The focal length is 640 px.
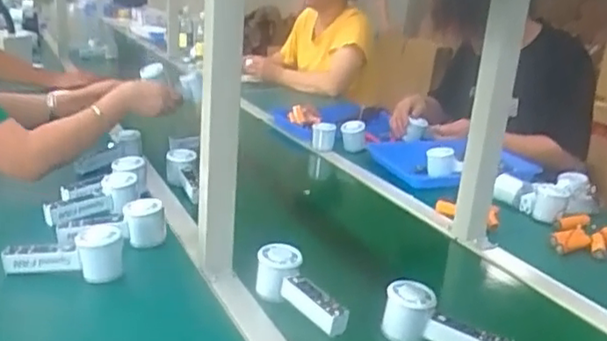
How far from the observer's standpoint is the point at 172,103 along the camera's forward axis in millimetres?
1220

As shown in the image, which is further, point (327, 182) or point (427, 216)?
point (327, 182)

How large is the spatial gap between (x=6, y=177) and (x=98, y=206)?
0.593 ft

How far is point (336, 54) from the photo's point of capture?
2.105 meters

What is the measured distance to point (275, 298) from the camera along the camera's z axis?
81.7cm

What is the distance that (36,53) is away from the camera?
8.331 ft

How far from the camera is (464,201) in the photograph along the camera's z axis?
1.030m

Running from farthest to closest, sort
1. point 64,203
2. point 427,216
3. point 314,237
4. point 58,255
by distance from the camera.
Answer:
point 314,237 > point 427,216 > point 64,203 > point 58,255

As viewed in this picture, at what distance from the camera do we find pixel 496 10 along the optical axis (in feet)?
3.113

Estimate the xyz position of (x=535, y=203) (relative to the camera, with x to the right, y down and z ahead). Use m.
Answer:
(0.424, 0.061, 1.164)

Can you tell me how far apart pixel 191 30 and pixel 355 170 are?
56.13 inches

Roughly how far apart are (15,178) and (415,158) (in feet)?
2.593

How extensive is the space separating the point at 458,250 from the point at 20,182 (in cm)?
74.1

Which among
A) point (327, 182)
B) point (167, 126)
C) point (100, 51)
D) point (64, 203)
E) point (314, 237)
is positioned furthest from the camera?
point (100, 51)

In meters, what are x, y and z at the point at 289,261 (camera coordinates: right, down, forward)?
(-0.018, 0.116, 0.806)

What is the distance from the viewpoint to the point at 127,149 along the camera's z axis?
1.237 m

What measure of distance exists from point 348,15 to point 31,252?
1529mm

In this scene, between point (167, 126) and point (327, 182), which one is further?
point (327, 182)

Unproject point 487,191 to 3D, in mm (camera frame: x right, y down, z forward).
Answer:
(296, 34, 1028)

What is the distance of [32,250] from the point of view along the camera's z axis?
32.29 inches

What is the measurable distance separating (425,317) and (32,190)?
700 mm

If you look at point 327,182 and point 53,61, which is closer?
point 327,182

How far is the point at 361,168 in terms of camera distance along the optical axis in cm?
141.8
